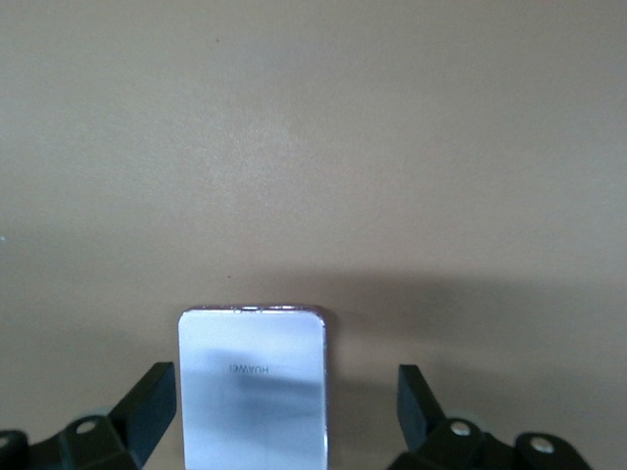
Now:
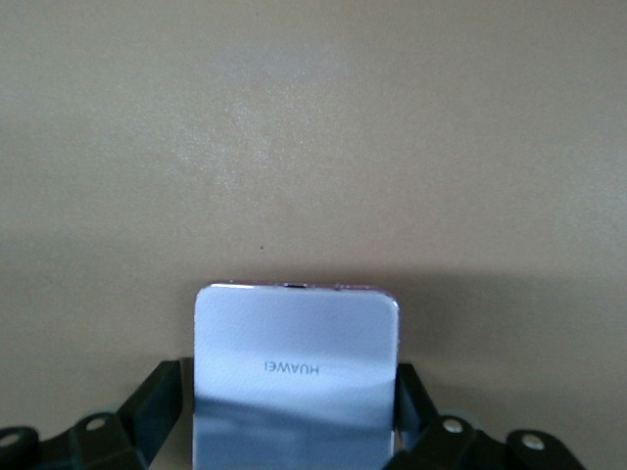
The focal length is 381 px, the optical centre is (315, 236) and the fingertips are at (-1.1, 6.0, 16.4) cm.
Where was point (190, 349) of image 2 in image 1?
[177, 355]
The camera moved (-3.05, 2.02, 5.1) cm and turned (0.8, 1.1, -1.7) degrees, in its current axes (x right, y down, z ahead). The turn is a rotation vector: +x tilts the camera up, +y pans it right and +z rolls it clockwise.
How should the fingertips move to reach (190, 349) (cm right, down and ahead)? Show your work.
Match in image 1: (177, 355)
Lens distortion: small
With the camera's turn undone = (177, 355) rotated by (-0.8, -1.1, 1.7) degrees = (164, 357)
Parallax in x = 164 - 190 = -26 px
Pixels from centre = 164 - 315 = -151 px
Depth = (focal length * move right - pixels from centre * move ahead) / parallax = (381 * (-3.05) - (-151) * 5.1) / (-26) = (-1162.05 - (-770.1)) / (-26) = -391.95 / (-26) = 15.1 cm
Right of the camera = (x - centre x) * depth / focal length = (190 - 315) * 15.1 / 381 = -5.0 cm
Down from the camera = (y - centre y) * depth / focal length = (349 - 236) * 15.1 / 381 = 4.5 cm
From the fingertips = (right, down, depth) - fingertips = (-5.0, 4.5, 15.1) - (-1.1, 6.0, 16.4) = (-3.9, -1.5, -1.3) cm
Would closing now pinch that exact spot? maybe
